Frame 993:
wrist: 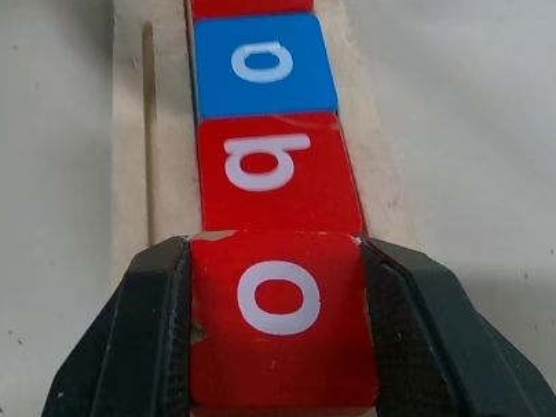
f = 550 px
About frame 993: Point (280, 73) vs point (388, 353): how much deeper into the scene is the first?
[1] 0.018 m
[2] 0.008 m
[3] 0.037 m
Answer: 3
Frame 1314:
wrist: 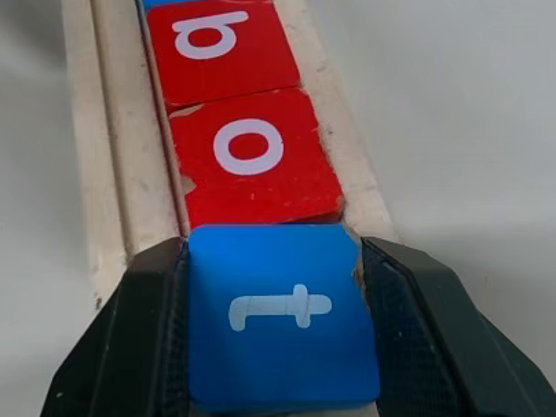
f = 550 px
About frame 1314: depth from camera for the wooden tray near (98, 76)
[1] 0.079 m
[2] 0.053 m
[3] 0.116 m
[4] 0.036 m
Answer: 3
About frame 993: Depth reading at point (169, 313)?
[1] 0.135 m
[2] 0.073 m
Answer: 2
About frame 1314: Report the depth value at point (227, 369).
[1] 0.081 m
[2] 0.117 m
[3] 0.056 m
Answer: 1
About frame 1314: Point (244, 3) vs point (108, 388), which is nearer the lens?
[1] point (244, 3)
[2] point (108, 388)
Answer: 2
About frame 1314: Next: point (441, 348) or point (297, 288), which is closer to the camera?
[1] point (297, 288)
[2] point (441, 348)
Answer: 2
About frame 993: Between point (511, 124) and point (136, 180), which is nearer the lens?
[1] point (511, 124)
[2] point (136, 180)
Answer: 2
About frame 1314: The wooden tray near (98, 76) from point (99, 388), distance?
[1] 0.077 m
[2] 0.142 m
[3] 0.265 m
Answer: 1
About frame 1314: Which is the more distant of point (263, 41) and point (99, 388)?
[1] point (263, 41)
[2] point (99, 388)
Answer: 1
